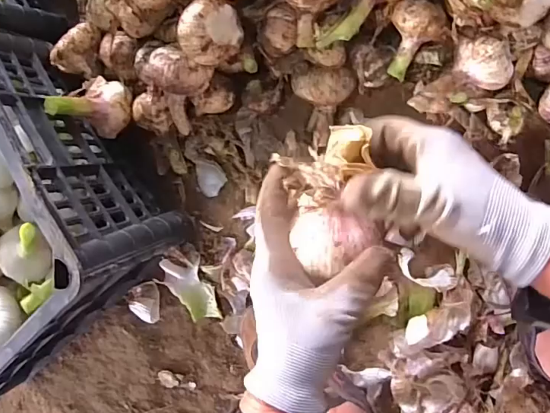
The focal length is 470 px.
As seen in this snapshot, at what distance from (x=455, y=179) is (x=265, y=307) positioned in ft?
0.457

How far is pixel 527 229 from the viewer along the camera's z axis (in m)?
0.240

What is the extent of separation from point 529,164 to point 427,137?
23.8cm

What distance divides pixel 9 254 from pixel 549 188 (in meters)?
0.584

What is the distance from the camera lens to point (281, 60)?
1.376 ft

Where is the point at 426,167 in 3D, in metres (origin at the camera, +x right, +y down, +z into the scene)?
(0.091, -0.023, 0.271)

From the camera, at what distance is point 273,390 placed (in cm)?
27.9

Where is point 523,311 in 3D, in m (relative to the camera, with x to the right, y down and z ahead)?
(0.176, 0.076, 0.295)

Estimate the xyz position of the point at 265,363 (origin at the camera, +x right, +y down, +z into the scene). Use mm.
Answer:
(-7, 102, 295)

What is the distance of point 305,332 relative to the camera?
0.276 metres

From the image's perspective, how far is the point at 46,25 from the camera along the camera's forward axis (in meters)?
0.486

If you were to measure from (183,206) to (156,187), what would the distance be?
38mm

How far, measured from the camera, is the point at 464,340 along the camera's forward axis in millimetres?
482

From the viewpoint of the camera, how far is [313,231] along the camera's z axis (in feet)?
0.960

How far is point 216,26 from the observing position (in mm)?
371

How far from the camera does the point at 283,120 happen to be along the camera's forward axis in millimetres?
489
